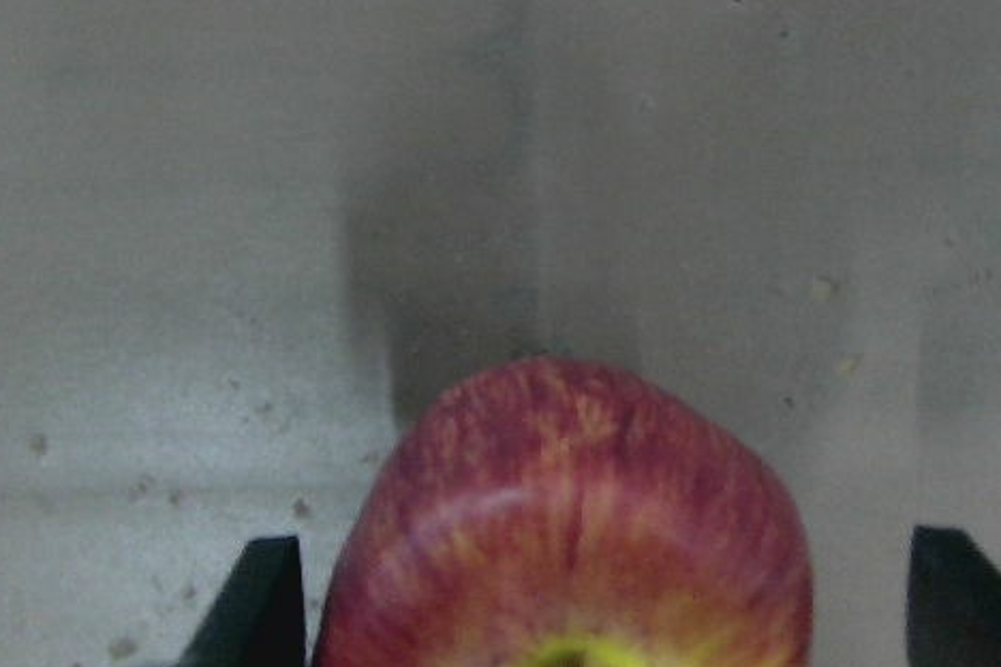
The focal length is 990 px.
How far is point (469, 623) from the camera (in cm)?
11.2
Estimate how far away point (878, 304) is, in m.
0.170
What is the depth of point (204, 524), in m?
0.173
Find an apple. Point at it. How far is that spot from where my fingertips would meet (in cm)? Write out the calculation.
Where the fingertips would meet: at (600, 559), depth ≈ 16.0 cm
Apple: at (567, 546), depth ≈ 11.2 cm
Forward = object depth − fingertip depth = 11.2 − 16.0 = -4.8 cm
Right of the fingertips ≈ -0.7 cm
Down from the fingertips ≈ -1.9 cm
Distance = √(forward² + right² + down²) = √((-4.8)² + (-0.7)² + (-1.9)²) = 5.2 cm
